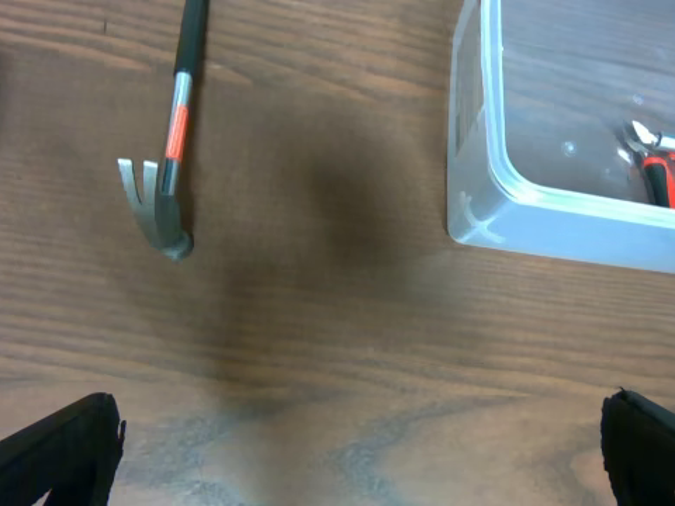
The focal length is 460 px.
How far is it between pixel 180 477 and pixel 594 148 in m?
0.32

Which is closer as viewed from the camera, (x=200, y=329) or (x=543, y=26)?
(x=200, y=329)

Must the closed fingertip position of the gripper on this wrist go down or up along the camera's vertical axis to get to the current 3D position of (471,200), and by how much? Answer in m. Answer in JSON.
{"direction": "up", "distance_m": 0.061}

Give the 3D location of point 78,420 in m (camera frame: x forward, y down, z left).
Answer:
(0.085, 0.030, 0.046)

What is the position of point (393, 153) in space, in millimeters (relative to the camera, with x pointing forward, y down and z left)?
(287, -63, -35)

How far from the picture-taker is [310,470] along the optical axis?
0.23m

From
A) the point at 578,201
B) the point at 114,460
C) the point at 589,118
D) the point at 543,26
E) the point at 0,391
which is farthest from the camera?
the point at 543,26

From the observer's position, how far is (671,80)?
326 mm

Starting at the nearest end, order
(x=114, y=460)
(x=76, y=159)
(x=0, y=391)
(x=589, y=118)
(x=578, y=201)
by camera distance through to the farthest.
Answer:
(x=114, y=460) → (x=578, y=201) → (x=0, y=391) → (x=76, y=159) → (x=589, y=118)

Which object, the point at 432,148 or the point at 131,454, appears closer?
the point at 131,454

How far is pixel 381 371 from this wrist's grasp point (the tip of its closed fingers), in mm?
156

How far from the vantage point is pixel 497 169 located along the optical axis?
0.588ft

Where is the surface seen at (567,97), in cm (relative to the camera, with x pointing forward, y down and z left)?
(31.2, -11.1, -16.4)

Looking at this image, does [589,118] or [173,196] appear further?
[589,118]

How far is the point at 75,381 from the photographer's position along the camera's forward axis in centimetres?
23.4

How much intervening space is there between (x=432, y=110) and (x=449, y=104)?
1.3 cm

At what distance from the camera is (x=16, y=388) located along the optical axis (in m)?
0.23

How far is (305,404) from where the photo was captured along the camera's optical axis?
0.786 feet

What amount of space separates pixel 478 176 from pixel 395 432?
13.8cm

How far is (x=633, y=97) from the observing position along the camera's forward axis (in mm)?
318

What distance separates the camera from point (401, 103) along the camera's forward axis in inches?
11.74

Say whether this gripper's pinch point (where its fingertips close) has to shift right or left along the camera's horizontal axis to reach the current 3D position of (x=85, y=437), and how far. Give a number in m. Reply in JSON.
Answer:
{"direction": "left", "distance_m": 0.049}

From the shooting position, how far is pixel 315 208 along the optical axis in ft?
0.89

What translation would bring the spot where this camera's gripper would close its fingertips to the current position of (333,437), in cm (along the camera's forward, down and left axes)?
(14.1, 6.1, 0.9)

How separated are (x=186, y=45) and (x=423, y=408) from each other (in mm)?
255

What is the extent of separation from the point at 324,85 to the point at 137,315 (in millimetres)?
178

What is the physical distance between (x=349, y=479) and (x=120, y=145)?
0.22m
